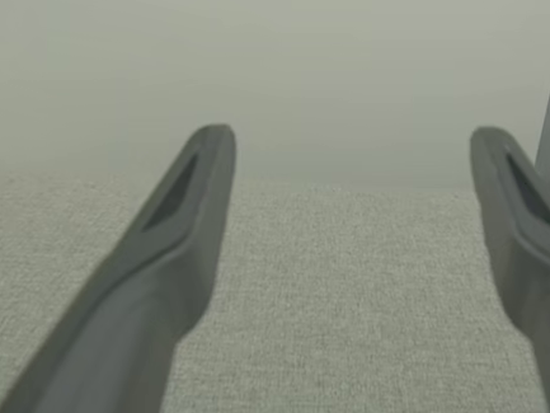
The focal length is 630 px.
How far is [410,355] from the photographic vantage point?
305mm

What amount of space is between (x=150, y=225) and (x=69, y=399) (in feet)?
0.09

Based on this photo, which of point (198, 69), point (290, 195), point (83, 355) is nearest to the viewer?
point (83, 355)

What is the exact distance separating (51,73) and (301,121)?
0.985ft

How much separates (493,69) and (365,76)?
0.492ft

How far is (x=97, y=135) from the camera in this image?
0.80 m

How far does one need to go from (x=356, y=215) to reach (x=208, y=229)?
1.109ft

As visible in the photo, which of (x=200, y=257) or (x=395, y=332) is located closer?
(x=200, y=257)

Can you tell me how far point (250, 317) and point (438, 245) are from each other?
12.9 cm

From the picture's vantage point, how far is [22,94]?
2.582ft

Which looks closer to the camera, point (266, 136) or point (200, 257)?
point (200, 257)

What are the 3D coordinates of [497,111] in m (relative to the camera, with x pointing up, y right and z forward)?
(0.110, 0.262, 0.706)

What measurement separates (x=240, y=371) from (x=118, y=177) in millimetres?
237

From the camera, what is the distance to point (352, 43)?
69.2cm

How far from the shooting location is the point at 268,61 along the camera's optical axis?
0.72 metres

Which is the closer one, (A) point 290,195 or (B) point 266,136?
(A) point 290,195

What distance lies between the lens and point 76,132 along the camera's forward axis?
0.81 meters

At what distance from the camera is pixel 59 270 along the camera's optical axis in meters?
0.38

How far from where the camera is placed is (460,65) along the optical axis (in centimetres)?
68.6

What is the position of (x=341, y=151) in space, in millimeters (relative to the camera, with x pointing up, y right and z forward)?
(67, 81, 767)

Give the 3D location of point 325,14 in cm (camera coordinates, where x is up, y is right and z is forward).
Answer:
(21.4, 5.5, 67.8)

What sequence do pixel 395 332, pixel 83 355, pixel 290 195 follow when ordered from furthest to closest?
pixel 290 195, pixel 395 332, pixel 83 355

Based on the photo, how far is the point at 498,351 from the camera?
1.000 feet
